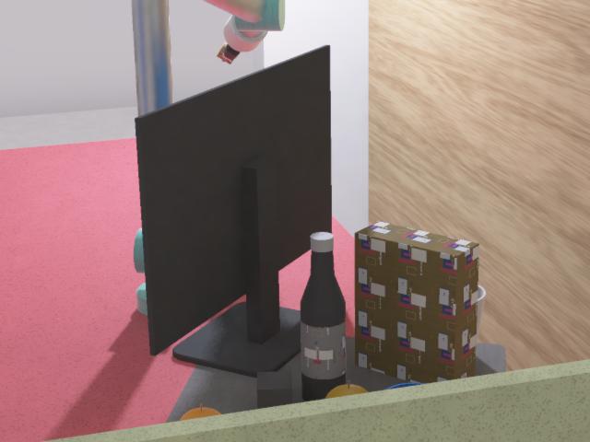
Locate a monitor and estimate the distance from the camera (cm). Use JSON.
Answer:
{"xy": [234, 211], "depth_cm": 166.6}

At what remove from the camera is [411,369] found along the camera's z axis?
5.346 ft

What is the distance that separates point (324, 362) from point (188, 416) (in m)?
0.210

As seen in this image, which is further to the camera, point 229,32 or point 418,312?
point 229,32

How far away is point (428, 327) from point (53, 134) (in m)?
4.037

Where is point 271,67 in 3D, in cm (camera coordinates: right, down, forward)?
(-3.4, -22.1, 170.3)

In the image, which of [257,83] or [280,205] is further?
[280,205]

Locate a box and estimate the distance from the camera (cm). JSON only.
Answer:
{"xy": [415, 303], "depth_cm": 159.4}

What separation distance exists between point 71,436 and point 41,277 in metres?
0.572

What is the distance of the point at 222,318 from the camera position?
1833 millimetres

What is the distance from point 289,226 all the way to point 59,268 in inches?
19.08

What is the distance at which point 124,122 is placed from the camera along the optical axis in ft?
18.316

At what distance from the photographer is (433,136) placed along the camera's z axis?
103.98 inches

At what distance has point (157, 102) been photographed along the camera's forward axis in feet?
5.807

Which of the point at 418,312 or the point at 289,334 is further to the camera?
the point at 289,334

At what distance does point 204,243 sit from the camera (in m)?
1.605

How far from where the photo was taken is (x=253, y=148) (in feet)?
5.544

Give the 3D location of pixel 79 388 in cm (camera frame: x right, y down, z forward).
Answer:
(-29.9, 23.2, 164.1)

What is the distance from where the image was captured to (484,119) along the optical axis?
2.367 meters
